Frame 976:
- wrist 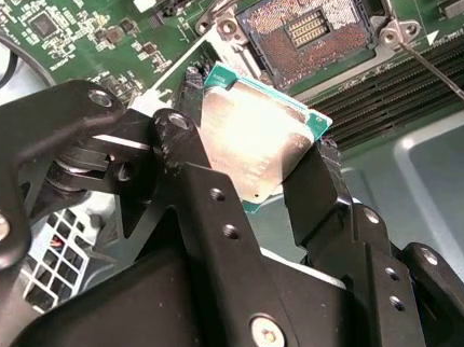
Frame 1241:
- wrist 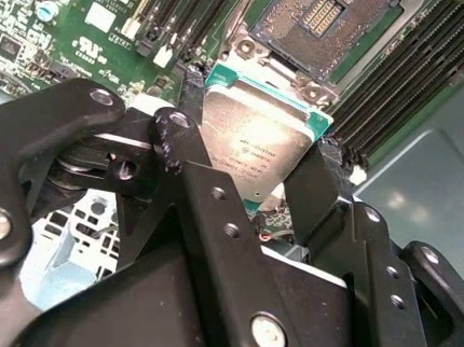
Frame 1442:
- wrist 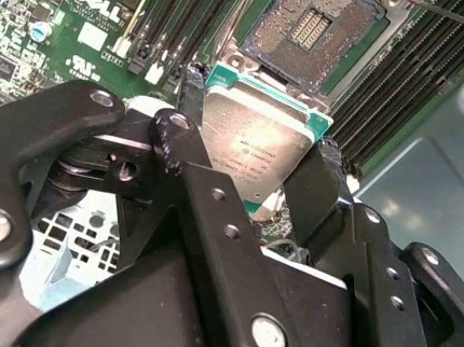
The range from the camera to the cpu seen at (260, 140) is 5.9 in.
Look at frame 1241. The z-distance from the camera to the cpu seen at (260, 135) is 5.9 in.
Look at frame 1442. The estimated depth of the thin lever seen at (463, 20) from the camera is 6.7 in.
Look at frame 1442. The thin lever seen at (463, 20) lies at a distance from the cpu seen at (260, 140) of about 3.9 in.
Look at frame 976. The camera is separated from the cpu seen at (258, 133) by 5.7 in.
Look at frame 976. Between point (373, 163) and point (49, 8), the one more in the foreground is point (49, 8).
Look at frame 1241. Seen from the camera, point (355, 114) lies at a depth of 9.8 in.
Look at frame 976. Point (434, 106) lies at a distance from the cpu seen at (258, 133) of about 6.1 in.
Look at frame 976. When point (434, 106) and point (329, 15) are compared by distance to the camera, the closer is point (329, 15).
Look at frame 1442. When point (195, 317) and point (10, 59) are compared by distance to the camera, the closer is point (195, 317).
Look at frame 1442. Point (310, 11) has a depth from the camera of 8.4 in.
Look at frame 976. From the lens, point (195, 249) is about 3.1 in away.
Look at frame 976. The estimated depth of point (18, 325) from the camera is 2.5 in.
